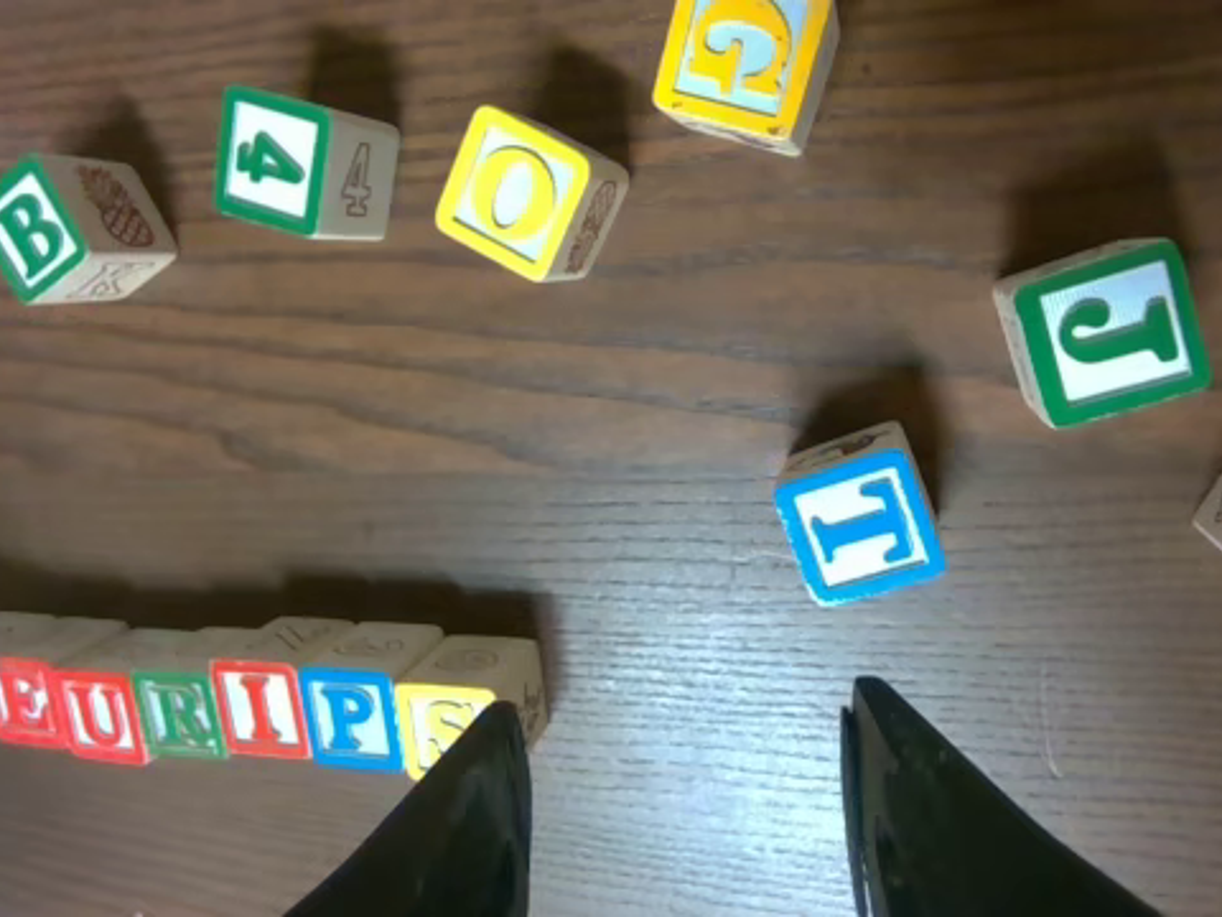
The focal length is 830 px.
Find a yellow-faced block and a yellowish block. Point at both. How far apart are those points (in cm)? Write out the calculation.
Yellow-faced block: pixel (535, 189), depth ≈ 18.1 cm
Yellowish block: pixel (479, 671), depth ≈ 22.2 cm
Difference in the image plane ≈ 11.8 cm
Depth difference = 22.2 - 18.1 = 4.1 cm
Distance = √(difference in the image plane² + depth difference²) = √(11.8² + 4.1²) = 12.5 cm
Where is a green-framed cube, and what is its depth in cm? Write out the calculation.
Position in the image: (1103, 329)
Opposite edges: (1082, 252), (1125, 412)
Size in the image = √((1125 - 1082)² + (412 - 252)²) = 166 px
Actual size ≈ 3.2 cm
Distance from the camera = focal length · actual size / size in the image = 830 · 3.2 / 166 = 16.0 cm
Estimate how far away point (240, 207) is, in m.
0.200
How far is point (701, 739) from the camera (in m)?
0.236
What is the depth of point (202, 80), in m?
0.228
